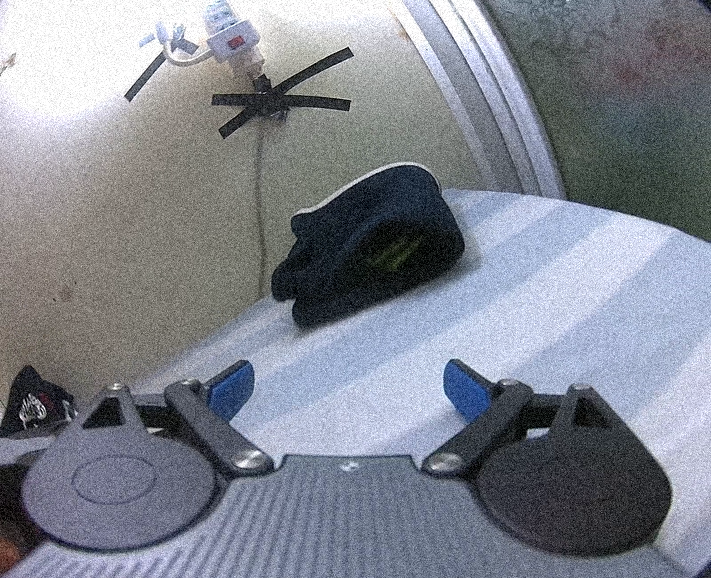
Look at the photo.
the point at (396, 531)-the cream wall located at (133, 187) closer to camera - the point at (396, 531)
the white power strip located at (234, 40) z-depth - 0.32m
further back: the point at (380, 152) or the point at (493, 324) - the point at (380, 152)
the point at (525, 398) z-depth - 0.08m
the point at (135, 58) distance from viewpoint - 0.36m
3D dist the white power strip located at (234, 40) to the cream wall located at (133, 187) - 0.28m
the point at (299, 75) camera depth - 0.41m
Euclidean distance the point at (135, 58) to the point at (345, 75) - 0.37m
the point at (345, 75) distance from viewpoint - 0.43m
